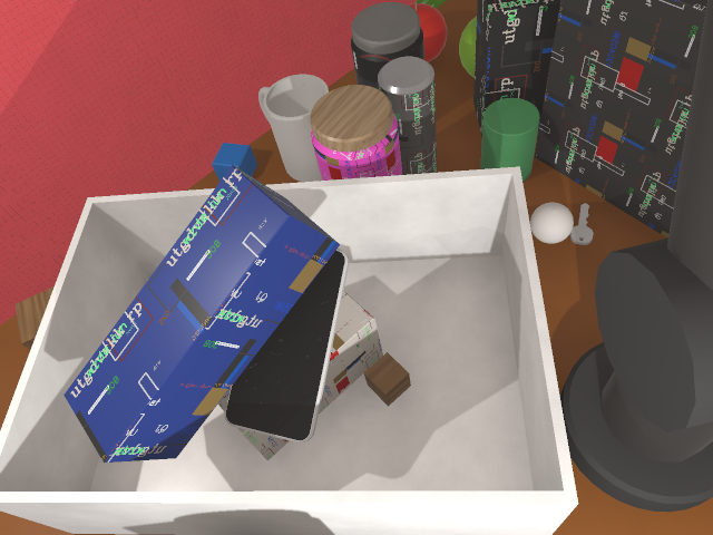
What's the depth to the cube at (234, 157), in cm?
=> 64.6
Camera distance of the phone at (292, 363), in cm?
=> 42.0
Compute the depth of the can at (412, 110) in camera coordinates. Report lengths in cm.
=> 53.9
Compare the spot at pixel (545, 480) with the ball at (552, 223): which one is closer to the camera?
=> spot at pixel (545, 480)
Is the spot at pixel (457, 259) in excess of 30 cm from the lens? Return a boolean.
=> true
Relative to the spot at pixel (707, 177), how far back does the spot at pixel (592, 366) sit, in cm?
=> 21.2
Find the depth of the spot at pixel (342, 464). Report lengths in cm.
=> 47.3
